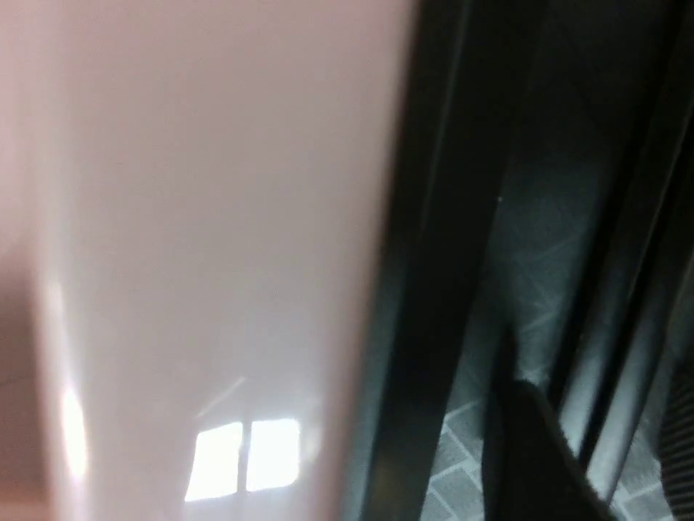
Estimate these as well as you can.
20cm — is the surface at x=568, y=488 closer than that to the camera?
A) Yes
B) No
A
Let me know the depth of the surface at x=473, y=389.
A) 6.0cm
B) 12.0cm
B
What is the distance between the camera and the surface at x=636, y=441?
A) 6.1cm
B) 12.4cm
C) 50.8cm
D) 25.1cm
B
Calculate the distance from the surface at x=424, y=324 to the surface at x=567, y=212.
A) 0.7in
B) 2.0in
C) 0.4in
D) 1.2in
D
